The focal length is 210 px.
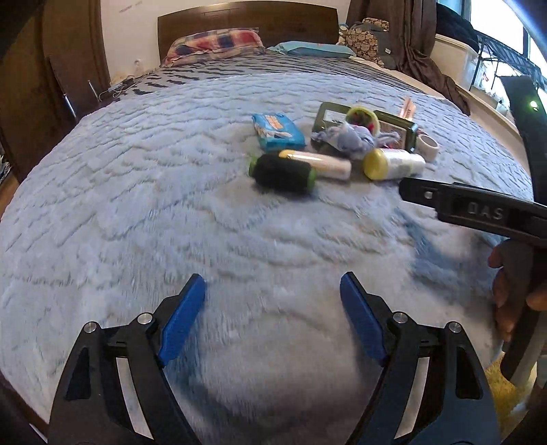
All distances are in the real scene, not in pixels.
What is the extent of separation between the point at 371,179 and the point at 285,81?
1.296 ft

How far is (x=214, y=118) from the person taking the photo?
10.96 inches

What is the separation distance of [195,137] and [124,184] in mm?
106

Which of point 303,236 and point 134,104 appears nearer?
point 303,236

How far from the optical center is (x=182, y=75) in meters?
0.735

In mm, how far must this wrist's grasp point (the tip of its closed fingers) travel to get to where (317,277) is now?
28

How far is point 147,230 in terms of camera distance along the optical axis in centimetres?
13.9

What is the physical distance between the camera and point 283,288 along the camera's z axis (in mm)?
116

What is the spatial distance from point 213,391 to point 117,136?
0.380m

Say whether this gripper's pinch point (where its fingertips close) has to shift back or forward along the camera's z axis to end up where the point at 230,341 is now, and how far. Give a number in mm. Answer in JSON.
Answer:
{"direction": "back", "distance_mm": 35}

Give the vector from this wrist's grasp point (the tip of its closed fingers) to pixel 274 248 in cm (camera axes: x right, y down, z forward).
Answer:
(0.1, -1.7, 0.4)

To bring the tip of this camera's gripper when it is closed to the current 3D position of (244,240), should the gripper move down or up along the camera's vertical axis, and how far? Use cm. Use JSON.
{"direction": "up", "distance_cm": 2.2}

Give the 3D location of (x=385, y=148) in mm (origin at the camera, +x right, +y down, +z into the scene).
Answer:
(107, -69, 174)

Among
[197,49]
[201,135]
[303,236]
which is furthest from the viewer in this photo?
[197,49]

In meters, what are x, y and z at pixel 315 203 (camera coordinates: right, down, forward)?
(0.032, -0.014, 0.163)

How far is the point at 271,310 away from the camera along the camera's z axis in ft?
0.353

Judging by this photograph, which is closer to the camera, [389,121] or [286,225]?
[286,225]

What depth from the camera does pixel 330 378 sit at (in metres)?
0.082

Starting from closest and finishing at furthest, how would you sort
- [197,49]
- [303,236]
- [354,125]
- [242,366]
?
[242,366], [303,236], [354,125], [197,49]

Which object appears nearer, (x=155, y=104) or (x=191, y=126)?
(x=191, y=126)

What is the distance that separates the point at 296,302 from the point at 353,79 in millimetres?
655

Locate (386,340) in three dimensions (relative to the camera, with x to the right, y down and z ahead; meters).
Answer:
(0.042, 0.045, 0.062)

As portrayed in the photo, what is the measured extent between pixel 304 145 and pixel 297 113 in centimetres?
12.6

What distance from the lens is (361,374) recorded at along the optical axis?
8.2 centimetres

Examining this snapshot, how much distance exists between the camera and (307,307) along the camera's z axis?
109 millimetres

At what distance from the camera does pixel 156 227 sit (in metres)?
0.141

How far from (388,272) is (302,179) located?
0.301ft
